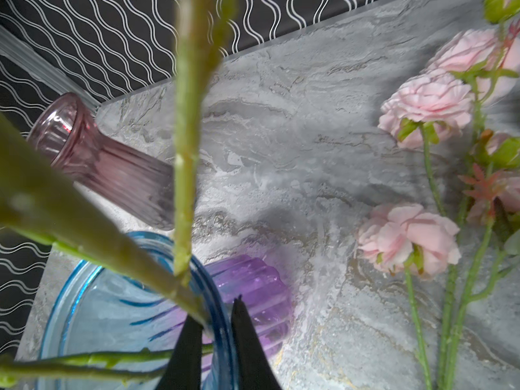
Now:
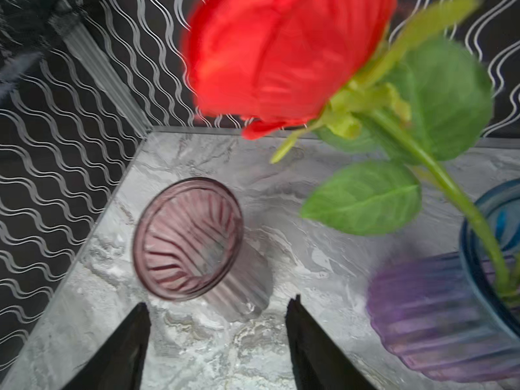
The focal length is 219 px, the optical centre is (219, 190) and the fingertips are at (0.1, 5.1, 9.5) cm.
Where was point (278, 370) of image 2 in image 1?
[206, 254]
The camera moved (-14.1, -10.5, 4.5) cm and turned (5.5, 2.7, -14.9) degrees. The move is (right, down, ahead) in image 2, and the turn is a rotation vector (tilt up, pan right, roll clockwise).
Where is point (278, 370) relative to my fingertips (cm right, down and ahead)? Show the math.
In image 1: (206, 254)
Lens distortion: small
Corrected for the turn = (206, 254) rotated by (-5.5, -2.7, 14.9) degrees = (176, 271)
Shift in x = 176 - 278 = -102 px
Pixels from centre = 176 - 219 = -43 px
Depth = (focal length · move right - pixels from centre · move ahead) / shift = (219 · (-14.1) - (-43) · 4.5) / (-102) = (-3087.9 - (-193.5)) / (-102) = -2894.4 / (-102) = 28.4 cm
Right of the camera ≈ 7.7 cm
Down from the camera ≈ 21.7 cm
From the fingertips = (right, down, depth) - fingertips = (7.7, 21.7, 28.4) - (0.1, 5.1, 9.5) = (7.6, 16.6, 18.9) cm
Between the fingers? no
